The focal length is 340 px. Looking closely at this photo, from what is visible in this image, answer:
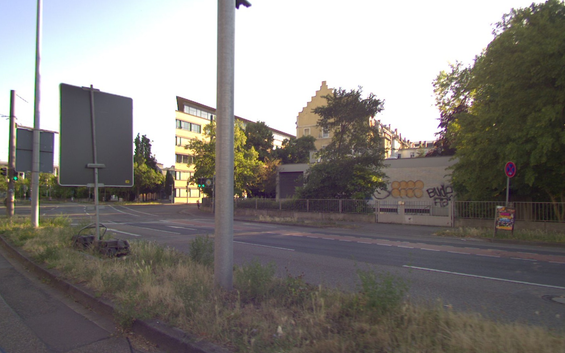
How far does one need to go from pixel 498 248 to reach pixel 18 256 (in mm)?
13187

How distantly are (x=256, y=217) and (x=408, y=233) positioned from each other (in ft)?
32.6

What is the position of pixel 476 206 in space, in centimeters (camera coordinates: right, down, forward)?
(1062, 159, 1913)

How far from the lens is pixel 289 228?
60.2ft

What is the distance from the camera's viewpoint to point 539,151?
44.3 ft

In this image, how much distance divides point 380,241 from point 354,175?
9.51 m

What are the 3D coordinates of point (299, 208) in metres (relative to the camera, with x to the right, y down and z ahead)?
(1.17, 2.17, 23.91)

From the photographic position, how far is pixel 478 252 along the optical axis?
32.7 feet

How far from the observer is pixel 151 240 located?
36.9ft

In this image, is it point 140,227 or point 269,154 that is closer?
point 140,227

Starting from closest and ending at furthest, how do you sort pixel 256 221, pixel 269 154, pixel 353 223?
pixel 353 223, pixel 256 221, pixel 269 154

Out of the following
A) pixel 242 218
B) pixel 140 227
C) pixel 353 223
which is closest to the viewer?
pixel 140 227

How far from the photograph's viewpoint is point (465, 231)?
1518 cm

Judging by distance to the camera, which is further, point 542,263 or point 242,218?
point 242,218

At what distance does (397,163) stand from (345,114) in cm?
1185

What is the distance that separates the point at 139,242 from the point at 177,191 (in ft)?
199

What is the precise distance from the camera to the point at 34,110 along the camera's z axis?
40.6ft

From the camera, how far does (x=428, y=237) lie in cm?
1478

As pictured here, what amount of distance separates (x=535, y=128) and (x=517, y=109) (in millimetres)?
3506

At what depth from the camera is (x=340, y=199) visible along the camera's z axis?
23055mm

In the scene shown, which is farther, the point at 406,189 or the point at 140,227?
the point at 406,189

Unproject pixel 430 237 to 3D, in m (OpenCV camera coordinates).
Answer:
(6.31, 2.54, 14.74)

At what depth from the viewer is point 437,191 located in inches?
1190
